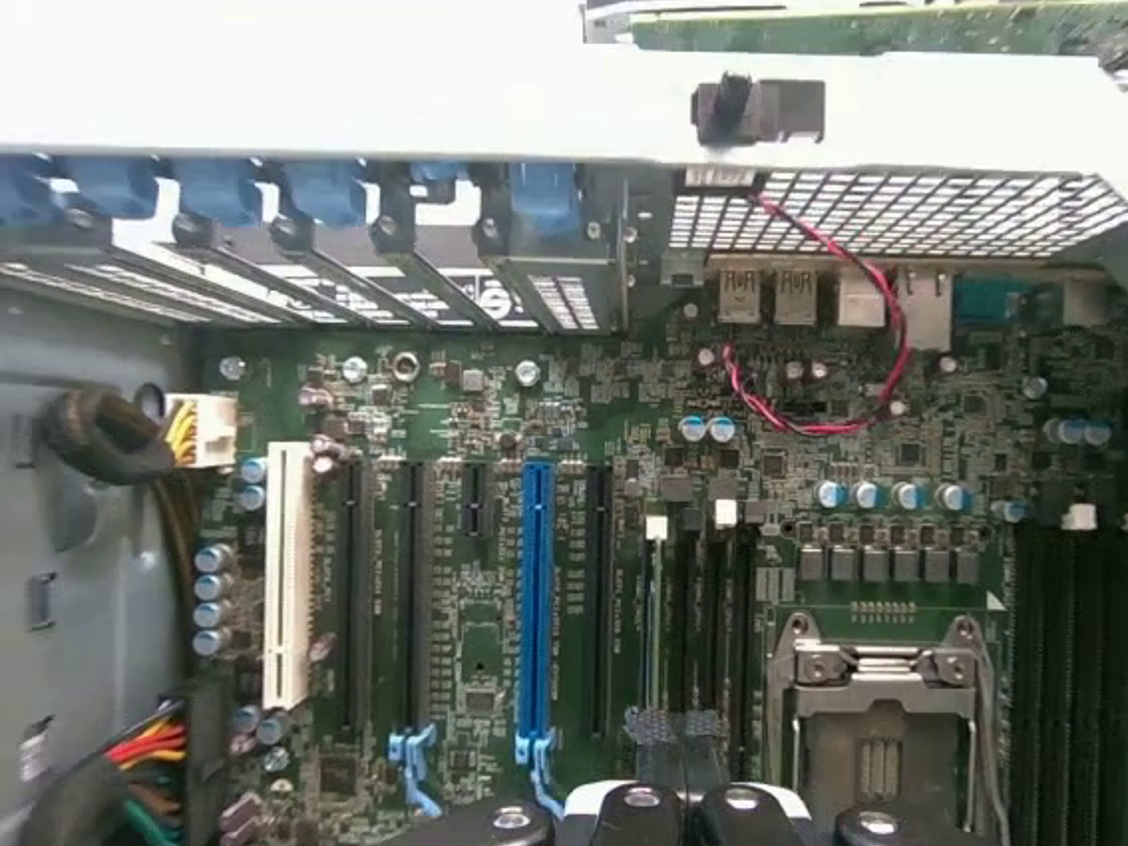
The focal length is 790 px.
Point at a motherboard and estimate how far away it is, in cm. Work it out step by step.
Pixel: (506, 562)
Opposite edges: (202, 601), (1016, 544)
Apparent size = √((1016 − 202)² + (601 − 544)²) = 816 px
True size ≈ 27.6 cm
Distance = focal length × true size / apparent size = 790 × 27.6 / 816 = 26.7 cm
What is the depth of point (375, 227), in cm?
15.8
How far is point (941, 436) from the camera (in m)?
0.268
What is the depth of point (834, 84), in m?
0.116
